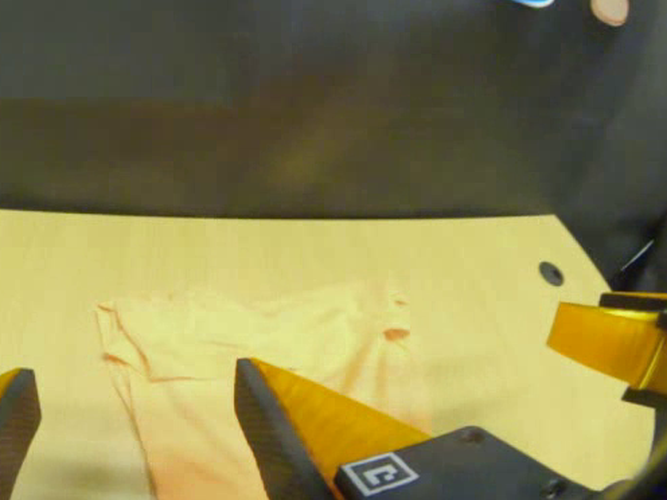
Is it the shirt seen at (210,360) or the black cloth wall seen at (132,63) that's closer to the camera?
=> The black cloth wall
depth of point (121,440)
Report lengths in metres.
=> 0.342 metres
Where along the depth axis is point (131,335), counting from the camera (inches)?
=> 16.9 inches
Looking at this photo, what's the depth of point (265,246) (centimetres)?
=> 59.3 centimetres
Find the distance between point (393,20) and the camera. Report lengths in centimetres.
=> 40.1 centimetres
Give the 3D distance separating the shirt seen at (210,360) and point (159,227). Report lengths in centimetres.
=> 23.5 centimetres
